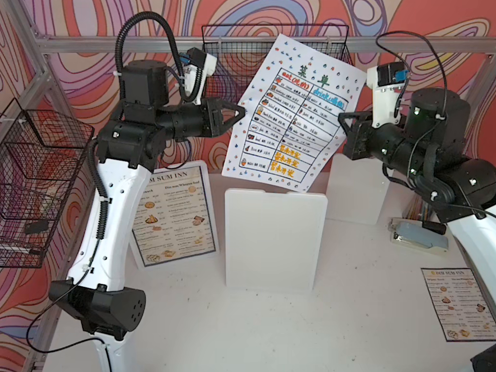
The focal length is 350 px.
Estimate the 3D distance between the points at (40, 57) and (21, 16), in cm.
9.8
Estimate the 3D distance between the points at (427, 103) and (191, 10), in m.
0.666
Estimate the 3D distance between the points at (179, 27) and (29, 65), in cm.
39.8
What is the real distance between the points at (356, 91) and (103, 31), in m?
0.674
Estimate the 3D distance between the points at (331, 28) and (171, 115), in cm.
56.5
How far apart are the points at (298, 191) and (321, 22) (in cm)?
45.3
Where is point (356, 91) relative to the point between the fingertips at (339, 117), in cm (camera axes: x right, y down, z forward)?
1.8, -3.3, -4.2
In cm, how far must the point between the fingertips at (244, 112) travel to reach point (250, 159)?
9.7
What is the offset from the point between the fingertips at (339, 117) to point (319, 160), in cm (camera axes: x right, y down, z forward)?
-2.2, 6.9, 7.1
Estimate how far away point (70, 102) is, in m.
1.040
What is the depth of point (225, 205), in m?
0.806
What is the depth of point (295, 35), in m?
0.924
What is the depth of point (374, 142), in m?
0.549
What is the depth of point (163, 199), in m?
0.869
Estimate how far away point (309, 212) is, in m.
0.795
